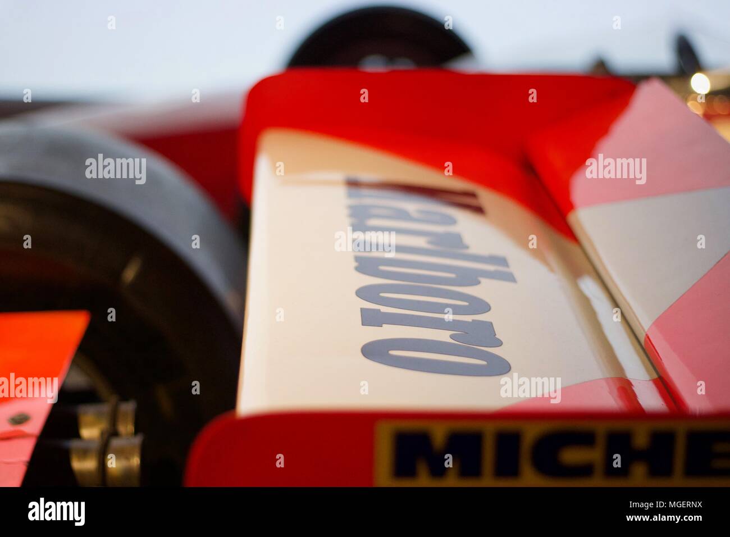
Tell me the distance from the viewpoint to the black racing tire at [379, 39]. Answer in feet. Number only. 11.6
